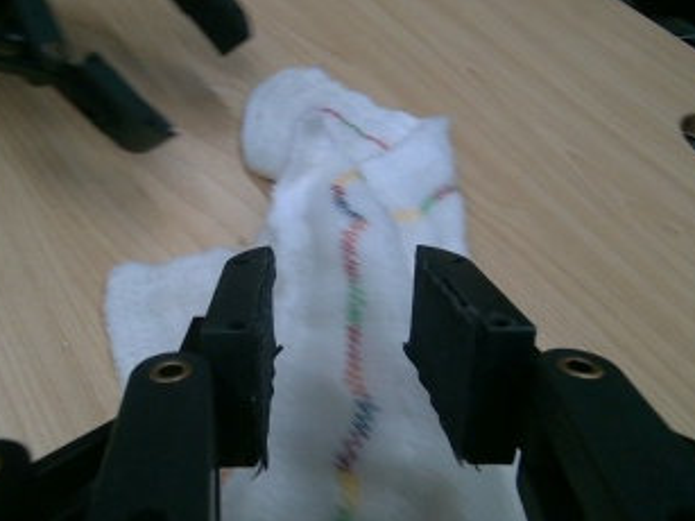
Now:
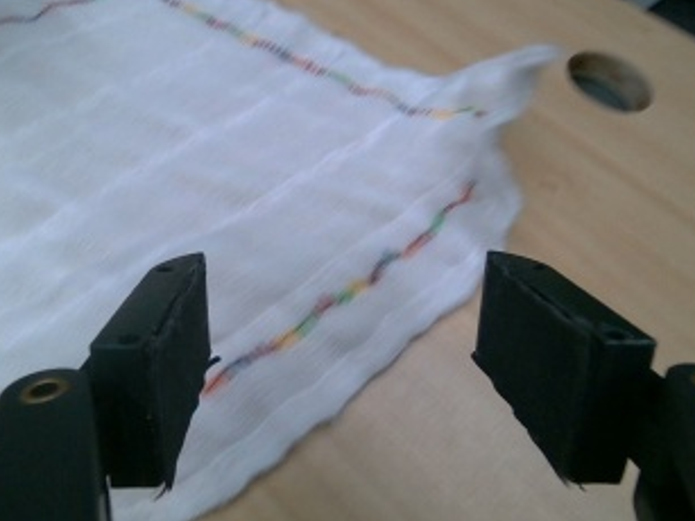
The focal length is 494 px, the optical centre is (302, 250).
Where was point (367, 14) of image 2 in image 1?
[498, 58]
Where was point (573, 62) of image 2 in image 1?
[685, 123]
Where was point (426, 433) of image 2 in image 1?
hidden
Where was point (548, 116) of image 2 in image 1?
[666, 168]
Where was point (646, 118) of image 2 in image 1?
out of view
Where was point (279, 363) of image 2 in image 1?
hidden
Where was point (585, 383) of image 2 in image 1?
on the gripper
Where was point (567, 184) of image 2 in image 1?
[687, 232]
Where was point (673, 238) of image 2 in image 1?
out of view
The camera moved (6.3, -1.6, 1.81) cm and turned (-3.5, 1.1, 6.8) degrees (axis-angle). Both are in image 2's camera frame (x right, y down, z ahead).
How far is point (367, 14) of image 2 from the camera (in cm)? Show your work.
Same point in image 1: (498, 58)
Lens distortion: small
Without the rotation = (498, 58) rotated by (3.5, -1.1, -6.8) degrees = (466, 2)
Disparity in x = 466 - 367 = 99 px
Pixels from centre = 466 - 302 = 164 px
Depth = (focal length * move right - pixels from centre * move ahead) / disparity = (494 * 6.3 - 164 * 1.81) / 99 = (3112.2 - 296.84) / 99 = 2815.36 / 99 = 28.4 cm
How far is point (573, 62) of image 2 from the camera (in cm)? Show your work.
Same point in image 1: (685, 123)
Lens distortion: small
Without the rotation = (685, 123) rotated by (3.5, -1.1, -6.8) degrees = (658, 48)
Disparity in x = 658 - 573 = 85 px
Pixels from centre = 658 - 302 = 356 px
Depth = (focal length * move right - pixels from centre * move ahead) / disparity = (494 * 6.3 - 356 * 1.81) / 85 = (3112.2 - 644.36) / 85 = 2467.84 / 85 = 29.0 cm
